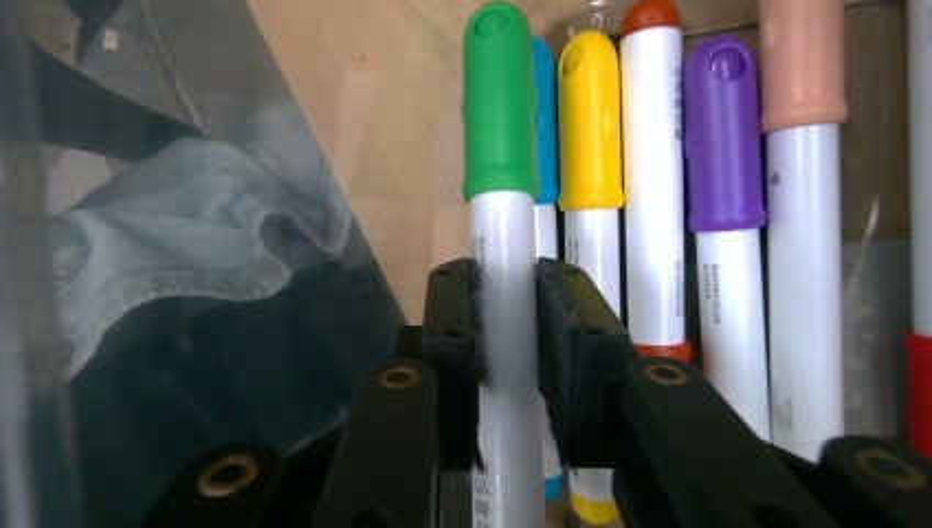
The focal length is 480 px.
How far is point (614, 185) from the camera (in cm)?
12.4
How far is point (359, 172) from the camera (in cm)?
17.3
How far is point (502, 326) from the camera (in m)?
0.096
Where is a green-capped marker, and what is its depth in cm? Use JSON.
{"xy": [500, 113], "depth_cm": 10.1}
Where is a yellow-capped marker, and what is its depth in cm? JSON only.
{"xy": [592, 122], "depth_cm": 12.3}
